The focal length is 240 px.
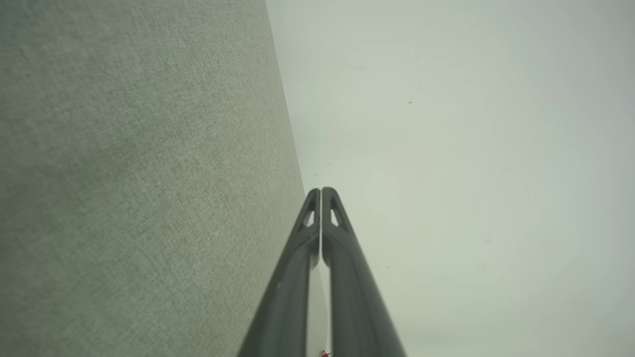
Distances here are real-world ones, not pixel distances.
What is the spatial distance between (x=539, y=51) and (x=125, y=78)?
23.99 inches

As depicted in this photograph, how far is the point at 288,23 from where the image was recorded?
459 mm

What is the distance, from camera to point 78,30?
0.112m

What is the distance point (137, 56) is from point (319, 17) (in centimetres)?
40.2

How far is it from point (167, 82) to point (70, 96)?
2.56 inches

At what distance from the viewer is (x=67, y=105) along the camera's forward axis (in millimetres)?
108

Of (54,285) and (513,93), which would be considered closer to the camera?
(54,285)

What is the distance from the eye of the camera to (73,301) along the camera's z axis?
0.108 meters

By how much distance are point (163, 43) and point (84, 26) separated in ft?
0.169

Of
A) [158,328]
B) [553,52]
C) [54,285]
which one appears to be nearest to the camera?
[54,285]

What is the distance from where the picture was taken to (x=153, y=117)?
6.03 inches

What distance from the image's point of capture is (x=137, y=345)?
136mm

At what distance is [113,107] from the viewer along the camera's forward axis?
0.427ft

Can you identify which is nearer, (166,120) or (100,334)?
(100,334)

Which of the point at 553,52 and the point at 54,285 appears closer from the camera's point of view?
the point at 54,285

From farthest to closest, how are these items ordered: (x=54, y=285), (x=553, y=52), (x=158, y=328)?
(x=553, y=52), (x=158, y=328), (x=54, y=285)

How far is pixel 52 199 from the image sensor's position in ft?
0.334

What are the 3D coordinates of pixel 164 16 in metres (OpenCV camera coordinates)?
(-0.109, -0.123, 0.164)

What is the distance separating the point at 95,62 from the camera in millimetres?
121

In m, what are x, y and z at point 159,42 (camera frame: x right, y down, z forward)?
(-0.109, -0.101, 0.159)

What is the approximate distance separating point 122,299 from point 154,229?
41mm

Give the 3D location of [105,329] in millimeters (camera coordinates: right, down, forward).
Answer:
(-113, 74, 120)

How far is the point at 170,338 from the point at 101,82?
6.40 inches
